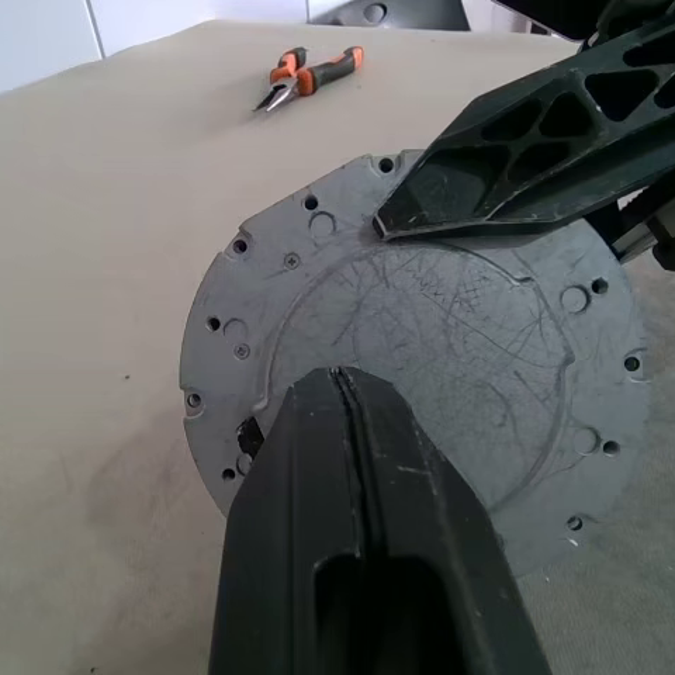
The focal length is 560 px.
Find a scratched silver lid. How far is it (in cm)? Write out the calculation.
Position in the image: (509, 341)
Edges: (193, 305), (647, 401)
Size in the image = sqrt((647 - 193)^2 + (401 - 305)^2) = 464 px
Real size: about 9.1 cm
Depth = focal length * real size / size in the image = 560 * 9.1 / 464 = 11.0 cm
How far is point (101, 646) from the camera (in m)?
0.137
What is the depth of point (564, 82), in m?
0.098
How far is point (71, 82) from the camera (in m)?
0.560
